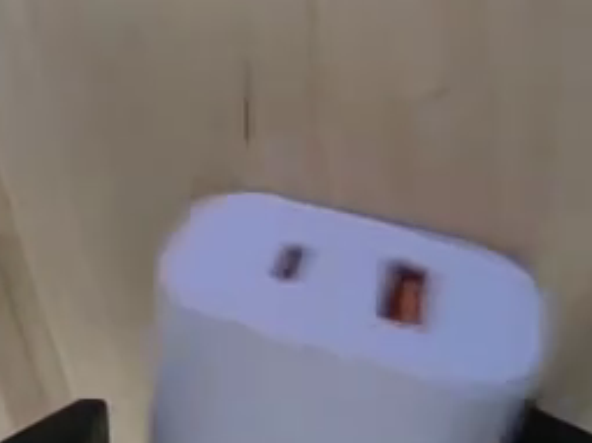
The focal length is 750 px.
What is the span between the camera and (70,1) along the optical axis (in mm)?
87

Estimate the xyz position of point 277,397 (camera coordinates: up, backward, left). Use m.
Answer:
(-0.020, -0.084, 0.002)

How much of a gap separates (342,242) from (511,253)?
0.020 meters

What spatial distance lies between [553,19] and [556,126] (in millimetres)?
11

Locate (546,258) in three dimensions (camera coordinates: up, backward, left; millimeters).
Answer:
(-5, -91, -29)

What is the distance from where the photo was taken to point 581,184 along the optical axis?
0.282 feet

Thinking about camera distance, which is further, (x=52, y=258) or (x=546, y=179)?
(x=52, y=258)

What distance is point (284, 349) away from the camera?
3.17 inches

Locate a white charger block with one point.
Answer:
(342, 425)

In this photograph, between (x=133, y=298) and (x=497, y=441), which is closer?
(x=497, y=441)

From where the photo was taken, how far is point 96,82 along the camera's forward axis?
0.091m

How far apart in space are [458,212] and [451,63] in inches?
0.70

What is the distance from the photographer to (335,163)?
9.0cm

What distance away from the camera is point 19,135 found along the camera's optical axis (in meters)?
0.097

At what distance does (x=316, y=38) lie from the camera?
8.4 centimetres

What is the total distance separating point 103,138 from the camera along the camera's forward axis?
95mm

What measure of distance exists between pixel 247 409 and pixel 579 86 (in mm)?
49
